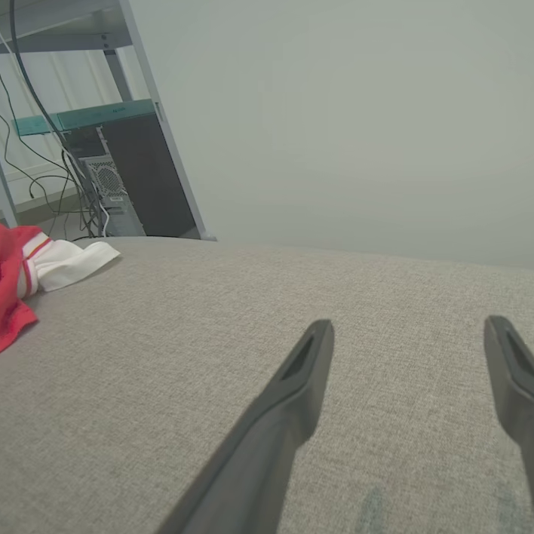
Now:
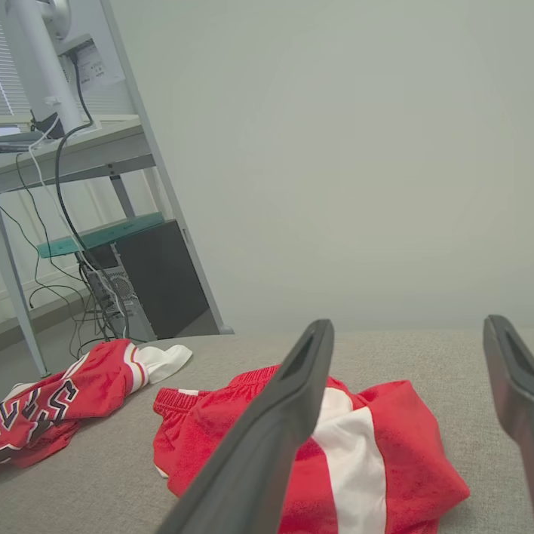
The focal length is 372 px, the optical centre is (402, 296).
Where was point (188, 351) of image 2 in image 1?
[110, 252]
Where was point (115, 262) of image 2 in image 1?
[102, 150]
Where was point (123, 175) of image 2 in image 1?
[118, 51]
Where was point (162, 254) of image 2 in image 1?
[157, 147]
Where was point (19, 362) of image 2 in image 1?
hidden
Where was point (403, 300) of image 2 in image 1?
[422, 223]
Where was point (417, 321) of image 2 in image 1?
[436, 253]
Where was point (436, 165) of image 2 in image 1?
[493, 26]
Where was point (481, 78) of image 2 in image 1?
out of view
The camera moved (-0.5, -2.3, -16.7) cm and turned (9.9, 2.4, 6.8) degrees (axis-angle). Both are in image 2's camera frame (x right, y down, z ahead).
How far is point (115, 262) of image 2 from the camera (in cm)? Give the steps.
Match in image 1: (102, 150)
Lens distortion: too large to triangulate
Estimated depth ≈ 133.9 cm
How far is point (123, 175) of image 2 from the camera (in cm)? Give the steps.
Match in image 1: (118, 51)
Lens distortion: too large to triangulate
Estimated depth ≈ 166.7 cm
